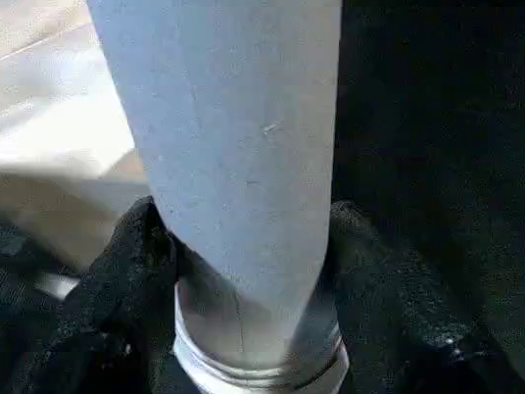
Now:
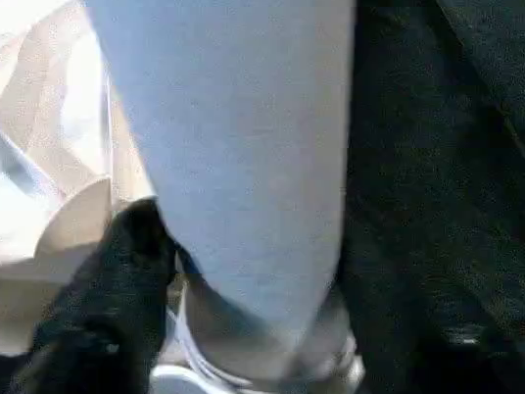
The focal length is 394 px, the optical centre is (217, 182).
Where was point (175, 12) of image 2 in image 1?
moved
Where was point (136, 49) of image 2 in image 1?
moved
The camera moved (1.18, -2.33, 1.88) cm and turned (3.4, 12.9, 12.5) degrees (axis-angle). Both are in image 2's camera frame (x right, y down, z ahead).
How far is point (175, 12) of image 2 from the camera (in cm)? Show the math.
Match in image 1: it moved, so can't triangulate
Depth by eye ≈ 5.6 cm
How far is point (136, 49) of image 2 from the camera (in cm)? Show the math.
Match in image 1: it moved, so can't triangulate
Depth by eye ≈ 6.1 cm
